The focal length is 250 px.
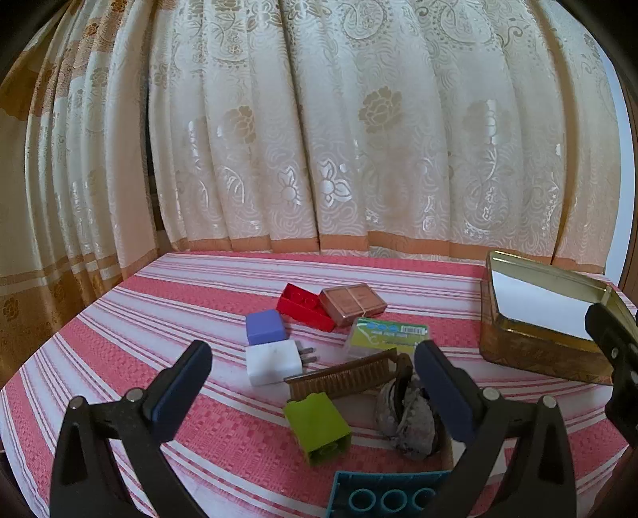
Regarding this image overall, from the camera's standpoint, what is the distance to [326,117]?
340 millimetres

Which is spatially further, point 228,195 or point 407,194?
point 228,195

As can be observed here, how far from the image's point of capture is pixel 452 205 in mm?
385

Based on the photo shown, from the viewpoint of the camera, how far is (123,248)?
0.404m

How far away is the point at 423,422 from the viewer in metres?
0.117

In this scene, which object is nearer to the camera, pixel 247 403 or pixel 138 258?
pixel 247 403

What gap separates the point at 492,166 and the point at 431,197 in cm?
13.4

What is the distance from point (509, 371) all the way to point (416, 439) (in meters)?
0.144

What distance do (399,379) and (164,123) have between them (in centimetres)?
62.3

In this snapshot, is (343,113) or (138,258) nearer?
(343,113)

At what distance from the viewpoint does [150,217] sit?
0.493 meters

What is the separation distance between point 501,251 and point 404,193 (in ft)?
0.748

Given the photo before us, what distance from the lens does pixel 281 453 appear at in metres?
0.129

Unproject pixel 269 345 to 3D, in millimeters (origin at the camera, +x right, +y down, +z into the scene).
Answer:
(-45, 79, 209)

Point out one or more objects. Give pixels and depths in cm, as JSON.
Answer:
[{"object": "copper-coloured case", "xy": [353, 303], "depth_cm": 25.2}, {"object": "grey hair clip", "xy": [411, 419], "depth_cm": 12.1}, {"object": "brown comb", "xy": [343, 377], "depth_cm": 17.1}, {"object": "white plug adapter", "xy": [273, 363], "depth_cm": 18.9}, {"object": "green-labelled box", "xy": [385, 337], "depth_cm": 20.6}, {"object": "purple cube", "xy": [264, 326], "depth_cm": 23.6}]

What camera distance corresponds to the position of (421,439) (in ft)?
0.357

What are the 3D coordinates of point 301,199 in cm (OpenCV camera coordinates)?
(-3.1, -10.5, 42.3)

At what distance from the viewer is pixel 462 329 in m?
0.239
